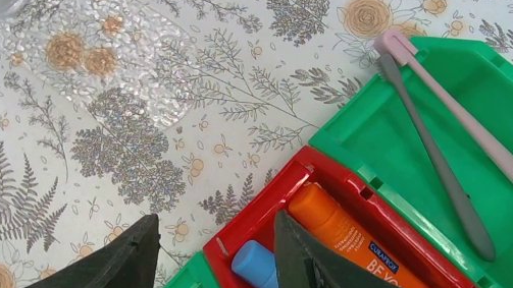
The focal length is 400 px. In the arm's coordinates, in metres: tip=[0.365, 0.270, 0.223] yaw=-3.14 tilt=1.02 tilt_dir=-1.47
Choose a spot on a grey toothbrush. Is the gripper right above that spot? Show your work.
Grey toothbrush: pixel (462, 206)
Where the gripper would land: (252, 227)
Offset right in the picture: about 0.159 m
Offset up in the picture: about 0.016 m
Picture right, in the arm's axes = (cos(yaw), sin(yaw)) = (cos(-3.14), sin(-3.14)) = (-1.000, -0.002)
Picture up, in the arm's axes = (-sin(yaw), cos(yaw)) = (0.002, -1.000)
Move = offset right * picture right + offset up * picture up = 0.159 * (-1.000, -0.002) + 0.016 * (0.002, -1.000) = (-0.159, -0.016) m
Target = tip + move = (0.365, 0.270) + (-0.159, -0.016) = (0.206, 0.254) m
Length of the move = sqrt((-0.159)^2 + (-0.016)^2) = 0.160 m
Lined up (within 0.02 m)? 0.160 >= 0.02, so no
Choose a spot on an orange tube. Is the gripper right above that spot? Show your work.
Orange tube: pixel (317, 213)
Where the gripper would land: (252, 227)
Offset right in the picture: about 0.048 m
Offset up in the picture: about 0.010 m
Picture right, in the arm's axes = (cos(yaw), sin(yaw)) = (cos(-3.14), sin(-3.14)) = (-1.000, -0.002)
Picture up, in the arm's axes = (-sin(yaw), cos(yaw)) = (0.002, -1.000)
Move = offset right * picture right + offset up * picture up = 0.048 * (-1.000, -0.002) + 0.010 * (0.002, -1.000) = (-0.048, -0.010) m
Target = tip + move = (0.365, 0.270) + (-0.048, -0.010) = (0.317, 0.260) m
Length of the move = sqrt((-0.048)^2 + (-0.010)^2) = 0.049 m
Lined up (within 0.02 m)? 0.049 >= 0.02, so no
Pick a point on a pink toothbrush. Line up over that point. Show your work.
Pink toothbrush: pixel (393, 43)
Where the gripper would land: (252, 227)
Offset right in the picture: about 0.106 m
Offset up in the picture: about 0.134 m
Picture right, in the arm's axes = (cos(yaw), sin(yaw)) = (cos(-3.14), sin(-3.14)) = (-1.000, -0.002)
Picture up, in the arm's axes = (-sin(yaw), cos(yaw)) = (0.002, -1.000)
Move = offset right * picture right + offset up * picture up = 0.106 * (-1.000, -0.002) + 0.134 * (0.002, -1.000) = (-0.106, -0.134) m
Target = tip + move = (0.365, 0.270) + (-0.106, -0.134) = (0.259, 0.136) m
Length of the move = sqrt((-0.106)^2 + (-0.134)^2) = 0.171 m
Lined up already (within 0.02 m)? 0.171 >= 0.02, so no
